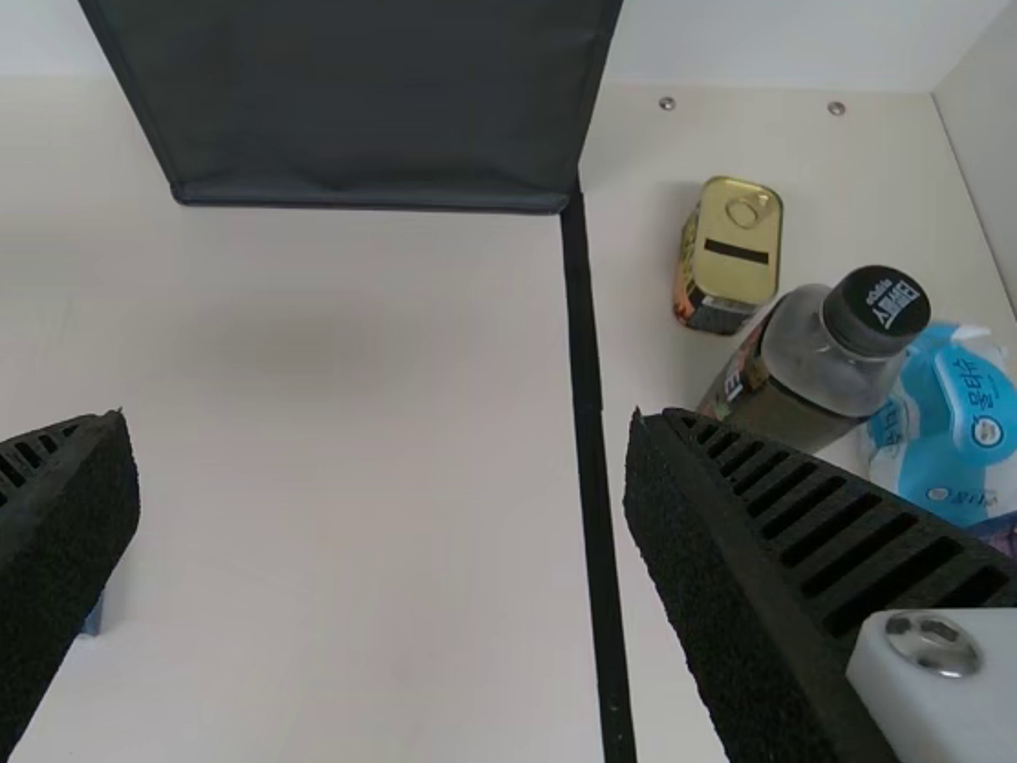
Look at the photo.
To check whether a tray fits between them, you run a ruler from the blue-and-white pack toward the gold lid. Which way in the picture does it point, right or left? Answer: left
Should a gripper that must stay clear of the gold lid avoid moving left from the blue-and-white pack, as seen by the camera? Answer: yes
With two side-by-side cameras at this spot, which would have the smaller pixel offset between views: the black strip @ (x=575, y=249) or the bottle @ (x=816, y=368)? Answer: the black strip
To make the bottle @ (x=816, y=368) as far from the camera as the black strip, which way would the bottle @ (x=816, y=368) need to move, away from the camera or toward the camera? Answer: away from the camera
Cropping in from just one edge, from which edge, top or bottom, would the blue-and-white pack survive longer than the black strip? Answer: top
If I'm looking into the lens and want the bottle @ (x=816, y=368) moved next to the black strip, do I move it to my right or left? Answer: right
